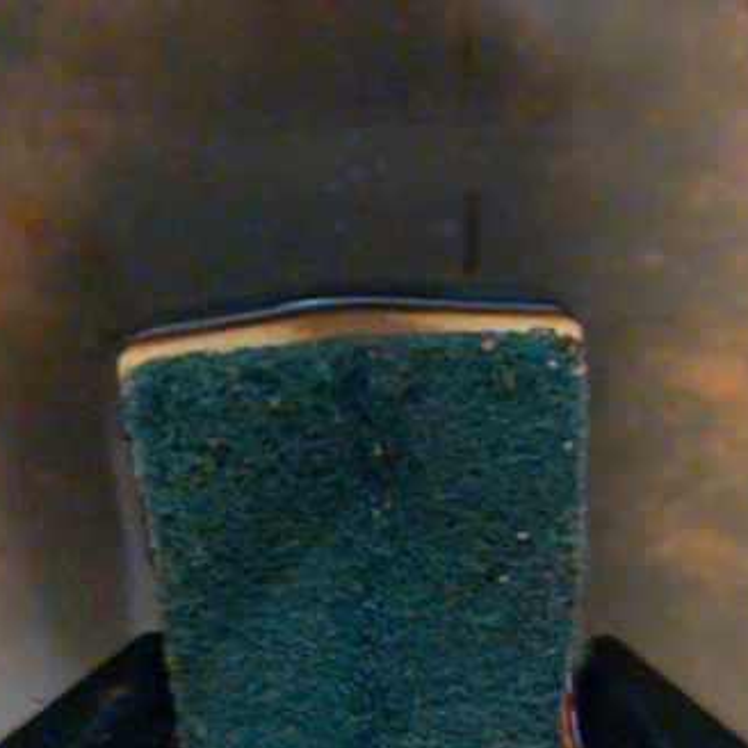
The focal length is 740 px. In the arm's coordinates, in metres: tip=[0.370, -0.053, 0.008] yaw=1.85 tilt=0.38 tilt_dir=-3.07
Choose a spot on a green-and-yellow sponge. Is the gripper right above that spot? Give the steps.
Green-and-yellow sponge: pixel (361, 568)
Going straight down, the gripper lands at: (370, 673)
Gap right in the image ≈ -0.002 m
Gap up in the image ≈ 0.018 m
Image right, in the arm's axes = (cos(yaw), sin(yaw)) = (cos(1.85), sin(1.85)) = (-0.276, 0.961)
Image up, in the arm's axes = (-sin(yaw), cos(yaw)) = (-0.961, -0.276)
Move = gap right * image right + gap up * image up = -0.002 * (-0.276, 0.961) + 0.018 * (-0.961, -0.276) = (-0.017, -0.007) m
New position = tip + move = (0.370, -0.053) + (-0.017, -0.007) = (0.353, -0.060) m
Length of the move = sqrt((-0.017)^2 + (-0.007)^2) = 0.018 m
Lined up (within 0.02 m)? 0.018 < 0.02, so yes
